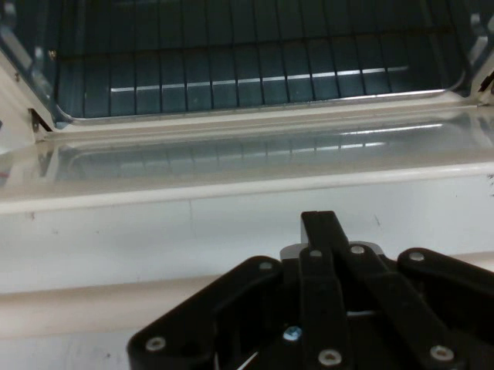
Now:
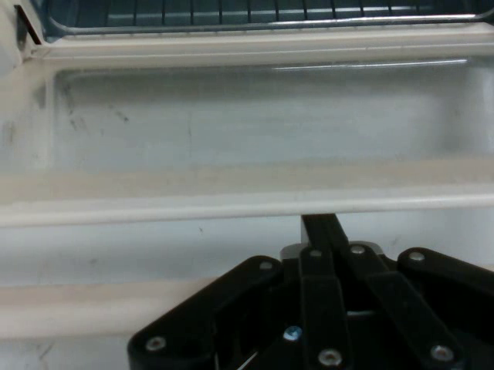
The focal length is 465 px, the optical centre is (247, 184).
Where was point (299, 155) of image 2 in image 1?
[283, 222]
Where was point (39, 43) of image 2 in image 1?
[50, 130]
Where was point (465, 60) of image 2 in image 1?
[433, 125]
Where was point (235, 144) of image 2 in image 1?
[227, 212]
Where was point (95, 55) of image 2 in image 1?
[100, 137]
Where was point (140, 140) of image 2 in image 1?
[143, 210]
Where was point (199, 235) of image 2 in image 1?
hidden
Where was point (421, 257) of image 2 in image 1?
on the gripper
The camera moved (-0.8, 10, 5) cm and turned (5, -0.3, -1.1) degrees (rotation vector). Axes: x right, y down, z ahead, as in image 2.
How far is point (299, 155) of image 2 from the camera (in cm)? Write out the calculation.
In image 1: (283, 222)
Lens distortion: small
Without the rotation = (283, 222) rotated by (-5, 0.3, 1.1) degrees = (285, 264)
Disparity in y = 264 - 155 = 109 px
Pixels from centre = 264 - 184 = 80 px
Depth = (focal length * move down - pixels from centre * move ahead) / disparity = (465 * 10 - 80 * 5) / 109 = (4650 - 400) / 109 = 4250 / 109 = 39.0 cm
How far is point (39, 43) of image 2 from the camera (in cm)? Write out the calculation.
In image 1: (50, 130)
Lens distortion: small
Without the rotation = (50, 130) rotated by (-5, 0.3, 1.1) degrees = (55, 167)
Disparity in y = 167 - 43 = 124 px
Pixels from centre = 167 - 184 = -17 px
Depth = (focal length * move down - pixels from centre * move ahead) / disparity = (465 * 10 - (-17) * 5) / 124 = (4650 - (-85)) / 124 = 4735 / 124 = 38.2 cm
